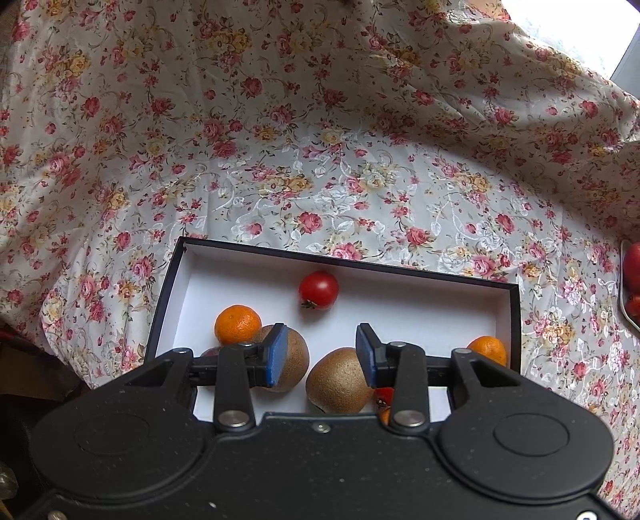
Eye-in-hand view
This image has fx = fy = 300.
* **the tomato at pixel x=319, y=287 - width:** 3.3 cm
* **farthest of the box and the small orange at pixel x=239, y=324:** the box
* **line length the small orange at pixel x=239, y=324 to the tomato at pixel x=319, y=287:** 7.1 cm
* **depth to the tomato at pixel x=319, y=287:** 24.3 cm
